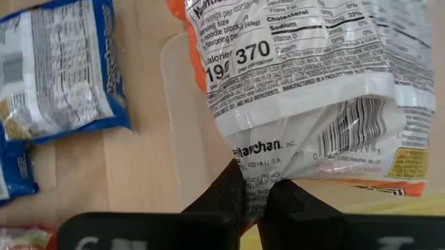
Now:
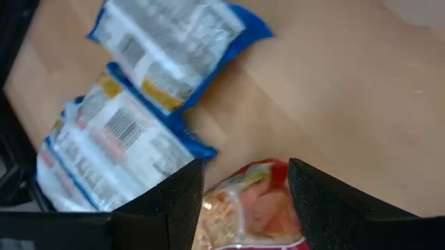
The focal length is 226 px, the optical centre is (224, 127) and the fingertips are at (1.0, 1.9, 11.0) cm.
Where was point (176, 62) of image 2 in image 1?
[41, 107]
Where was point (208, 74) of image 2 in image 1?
[68, 130]
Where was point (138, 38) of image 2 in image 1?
[24, 65]
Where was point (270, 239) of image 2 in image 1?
out of view
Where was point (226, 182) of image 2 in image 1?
[4, 231]
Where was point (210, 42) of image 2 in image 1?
[80, 110]
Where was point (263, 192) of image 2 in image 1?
out of view
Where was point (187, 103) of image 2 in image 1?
[35, 140]
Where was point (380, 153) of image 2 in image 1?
out of view
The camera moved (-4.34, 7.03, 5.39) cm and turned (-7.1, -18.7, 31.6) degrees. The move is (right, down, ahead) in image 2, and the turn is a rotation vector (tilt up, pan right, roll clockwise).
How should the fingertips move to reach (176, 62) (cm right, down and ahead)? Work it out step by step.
Match in image 1: (41, 107)
Lens distortion: small
With the camera's turn undone = (41, 107) rotated by (7.1, 18.7, -31.6) degrees = (145, 150)
Disparity in y = 150 - 62 = 88 px
Pixels from centre = 150 - 127 = 23 px
Depth = (focal length * move down - pixels from centre * move ahead) / disparity = (226 * 7.03 - 23 * 5.39) / 88 = (1588.78 - 123.97) / 88 = 1464.81 / 88 = 16.6 cm
Right of the camera = (x - centre x) * depth / focal length = (176 - 224) * 16.6 / 226 = -3.5 cm
Down from the camera = (y - centre y) * depth / focal length = (62 - 127) * 16.6 / 226 = -4.8 cm
From the fingertips = (right, down, depth) - fingertips = (-3.5, -4.8, 16.6) - (1.0, 1.9, 11.0) = (-4.5, -6.7, 5.6) cm
Is that point where the fingertips would close? no
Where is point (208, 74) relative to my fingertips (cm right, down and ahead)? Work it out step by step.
Match in image 1: (68, 130)
Lens distortion: small
With the camera's turn undone = (68, 130) rotated by (7.1, 18.7, -31.6) degrees = (171, 156)
Disparity in y = 156 - 74 = 82 px
Pixels from centre = 156 - 127 = 29 px
Depth = (focal length * move down - pixels from centre * move ahead) / disparity = (226 * 7.03 - 29 * 5.39) / 82 = (1588.78 - 156.31) / 82 = 1432.47 / 82 = 17.5 cm
Right of the camera = (x - centre x) * depth / focal length = (208 - 224) * 17.5 / 226 = -1.2 cm
Down from the camera = (y - centre y) * depth / focal length = (74 - 127) * 17.5 / 226 = -4.1 cm
From the fingertips = (right, down, depth) - fingertips = (-1.2, -4.1, 17.5) - (1.0, 1.9, 11.0) = (-2.2, -6.0, 6.5) cm
Is that point where the fingertips would close? no
